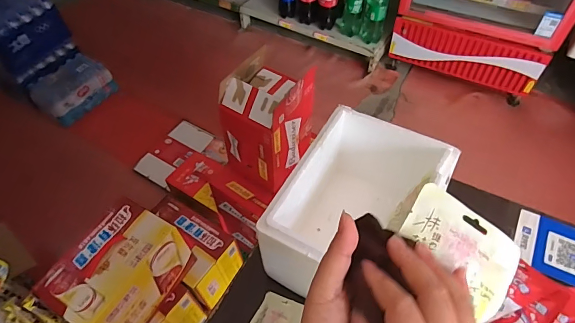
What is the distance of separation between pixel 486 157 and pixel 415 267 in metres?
1.783

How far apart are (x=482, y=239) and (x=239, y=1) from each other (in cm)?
214.0

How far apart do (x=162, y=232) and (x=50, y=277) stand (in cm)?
23.9

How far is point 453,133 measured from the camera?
1822 millimetres

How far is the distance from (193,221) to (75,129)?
1.080m

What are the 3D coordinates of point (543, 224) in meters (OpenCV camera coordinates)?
(0.463, 0.114, 0.683)

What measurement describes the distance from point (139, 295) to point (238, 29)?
1.767 m

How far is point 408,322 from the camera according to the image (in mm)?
227

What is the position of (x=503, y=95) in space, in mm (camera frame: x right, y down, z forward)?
(984, -303, 1722)

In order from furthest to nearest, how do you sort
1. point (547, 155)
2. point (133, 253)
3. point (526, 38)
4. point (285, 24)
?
point (285, 24), point (547, 155), point (526, 38), point (133, 253)

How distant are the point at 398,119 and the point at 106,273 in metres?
1.461

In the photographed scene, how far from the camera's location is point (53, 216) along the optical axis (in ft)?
5.538

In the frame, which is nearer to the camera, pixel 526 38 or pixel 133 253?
pixel 133 253

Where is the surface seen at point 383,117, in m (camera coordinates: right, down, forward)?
(0.449, -0.207, 1.769)

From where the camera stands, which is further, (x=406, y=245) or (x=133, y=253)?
(x=133, y=253)

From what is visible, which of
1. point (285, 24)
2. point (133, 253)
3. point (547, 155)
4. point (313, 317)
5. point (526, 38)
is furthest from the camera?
point (285, 24)

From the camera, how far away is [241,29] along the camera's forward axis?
2.230m

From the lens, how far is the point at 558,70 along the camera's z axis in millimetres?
1742

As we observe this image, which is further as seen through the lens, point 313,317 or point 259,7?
point 259,7

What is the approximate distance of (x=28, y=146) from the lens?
5.489 feet

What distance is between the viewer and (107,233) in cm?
85.5

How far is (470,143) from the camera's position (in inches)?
71.25

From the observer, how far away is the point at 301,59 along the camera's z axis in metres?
2.112
